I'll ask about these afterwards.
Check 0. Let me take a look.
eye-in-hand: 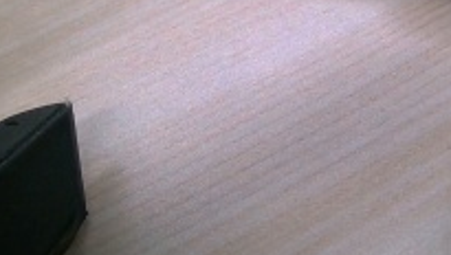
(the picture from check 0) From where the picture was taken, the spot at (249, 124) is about 104 mm away.
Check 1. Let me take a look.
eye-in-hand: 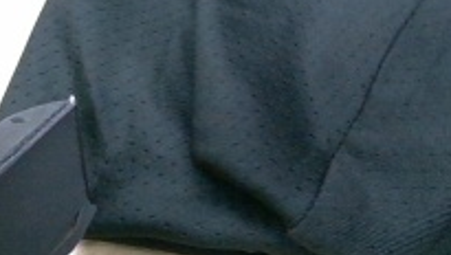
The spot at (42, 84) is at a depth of 134 mm.
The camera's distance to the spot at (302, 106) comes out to 132 mm.
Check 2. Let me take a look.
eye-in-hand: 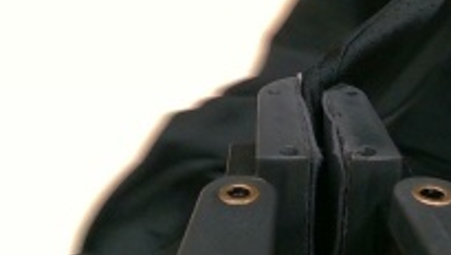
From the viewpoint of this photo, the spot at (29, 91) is 335 mm away.
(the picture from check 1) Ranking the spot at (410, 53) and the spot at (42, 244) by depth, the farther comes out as the spot at (410, 53).
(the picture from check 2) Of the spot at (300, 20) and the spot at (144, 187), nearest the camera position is the spot at (144, 187).
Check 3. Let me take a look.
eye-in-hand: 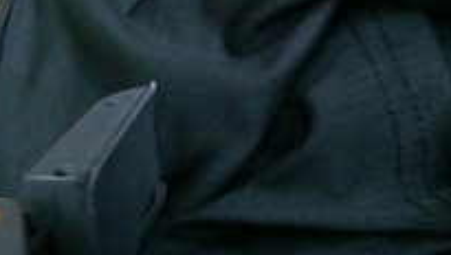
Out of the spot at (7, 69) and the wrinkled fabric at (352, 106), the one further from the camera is the spot at (7, 69).
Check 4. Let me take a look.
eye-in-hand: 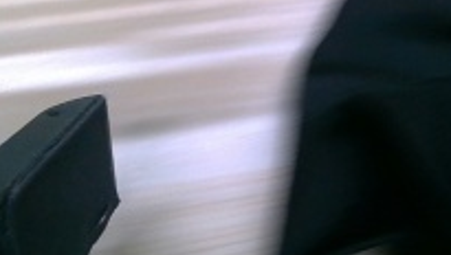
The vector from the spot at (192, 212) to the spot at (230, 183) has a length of 11 mm.
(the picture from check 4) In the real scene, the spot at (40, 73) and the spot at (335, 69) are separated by 77 mm, point to point.
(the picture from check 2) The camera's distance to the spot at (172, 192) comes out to 266 mm.
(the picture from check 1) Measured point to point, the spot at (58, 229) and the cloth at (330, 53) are 89 mm apart.
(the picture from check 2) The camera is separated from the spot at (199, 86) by 323 mm.
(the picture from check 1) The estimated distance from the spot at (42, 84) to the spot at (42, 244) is 63 mm.
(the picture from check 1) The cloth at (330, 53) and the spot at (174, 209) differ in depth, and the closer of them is the spot at (174, 209).
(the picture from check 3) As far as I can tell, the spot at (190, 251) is 100 mm from the camera.
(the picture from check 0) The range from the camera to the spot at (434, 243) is 91 mm.
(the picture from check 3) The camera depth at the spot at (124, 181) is 82 mm.
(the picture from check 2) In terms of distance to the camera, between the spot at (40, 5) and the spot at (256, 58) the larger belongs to the spot at (40, 5).
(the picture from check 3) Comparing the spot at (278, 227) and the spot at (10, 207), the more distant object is the spot at (278, 227).
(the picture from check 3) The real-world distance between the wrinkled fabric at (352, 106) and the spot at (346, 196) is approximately 20 mm.
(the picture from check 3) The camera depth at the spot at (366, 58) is 114 mm.
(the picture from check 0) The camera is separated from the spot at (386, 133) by 100 mm.
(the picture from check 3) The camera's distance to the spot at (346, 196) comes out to 98 mm.
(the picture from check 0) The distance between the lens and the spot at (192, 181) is 101 mm.
